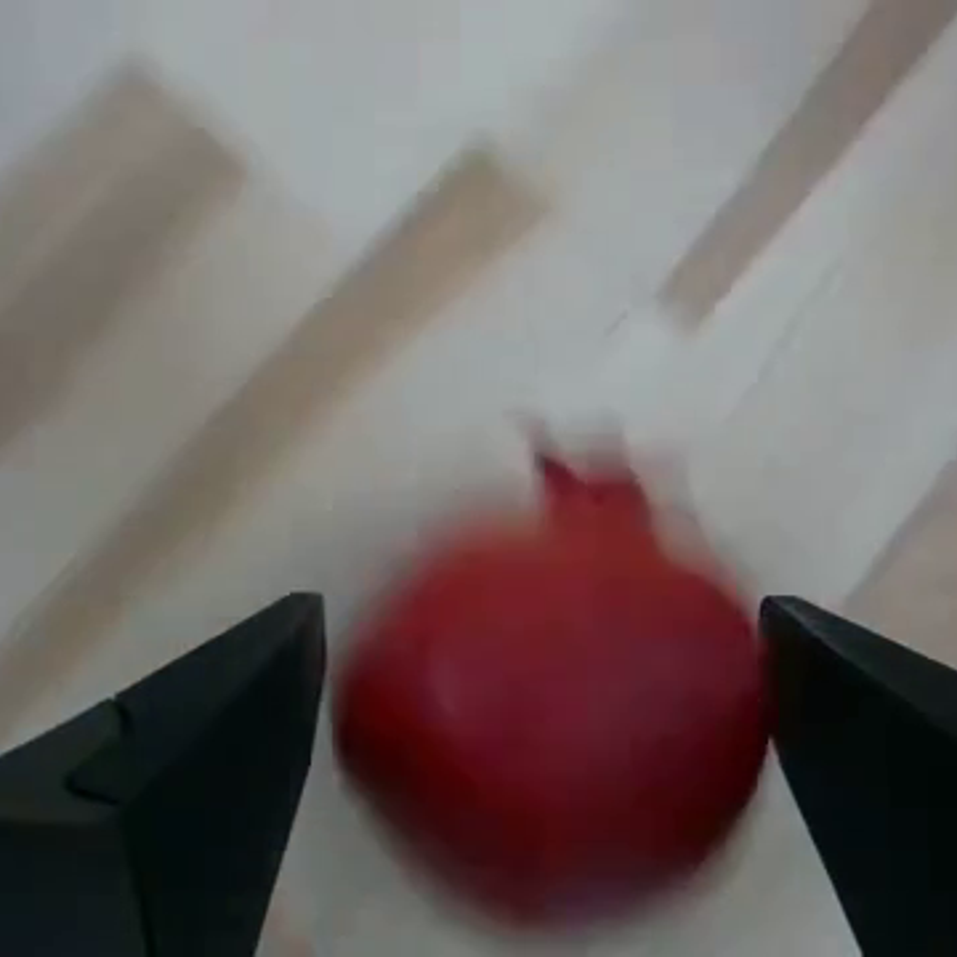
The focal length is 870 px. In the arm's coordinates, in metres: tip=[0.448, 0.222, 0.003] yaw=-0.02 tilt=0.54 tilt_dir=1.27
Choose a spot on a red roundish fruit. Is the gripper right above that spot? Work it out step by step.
Red roundish fruit: at (556, 719)
Spot straight below the gripper: (546, 631)
Offset right in the picture ≈ -0.007 m
Offset up in the picture ≈ -0.008 m
Picture right, in the arm's axes = (cos(yaw), sin(yaw)) = (cos(-0.02), sin(-0.02)) = (1.000, -0.020)
Picture up, in the arm's axes = (-sin(yaw), cos(yaw)) = (0.020, 1.000)
Move = offset right × picture right + offset up × picture up = -0.007 × (1.000, -0.020) + (-0.008) × (0.020, 1.000) = (-0.007, -0.008) m
New position = tip + move = (0.448, 0.222) + (-0.007, -0.008) = (0.441, 0.214) m
Distance to move = √((-0.007)² + (-0.008)²) = 0.011 m
Lined up (within 0.02 m)? 0.011 < 0.02, so yes
